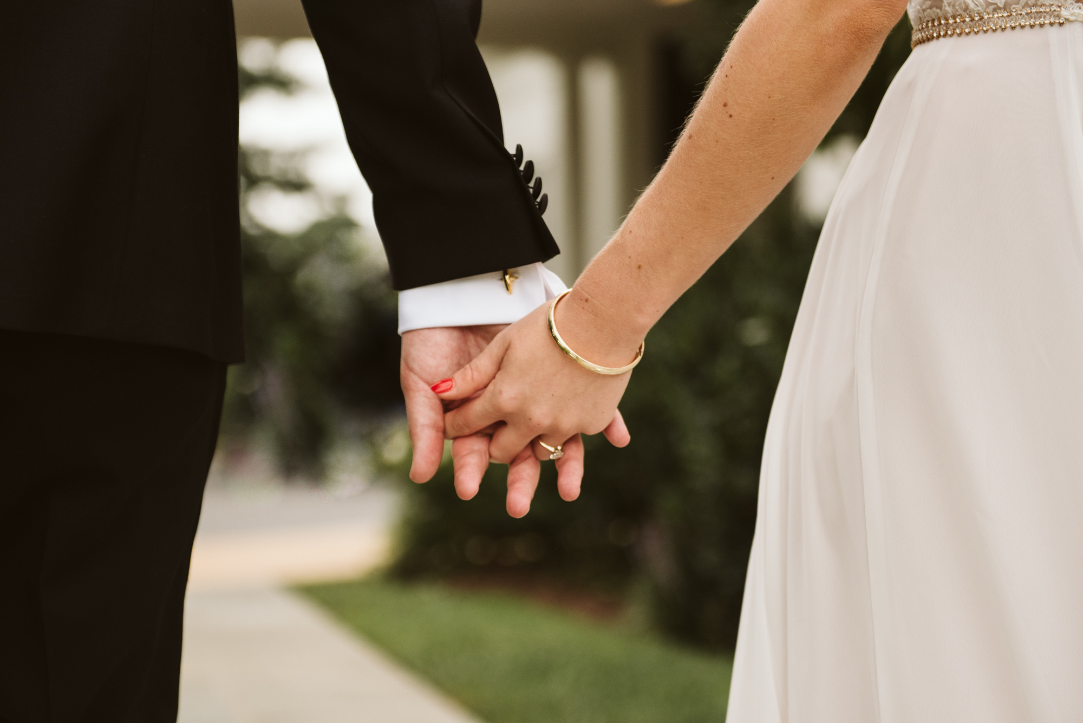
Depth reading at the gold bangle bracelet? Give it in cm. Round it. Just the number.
93
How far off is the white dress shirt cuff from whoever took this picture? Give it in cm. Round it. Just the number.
99
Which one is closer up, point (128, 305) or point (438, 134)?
point (128, 305)
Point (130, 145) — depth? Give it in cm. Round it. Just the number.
79
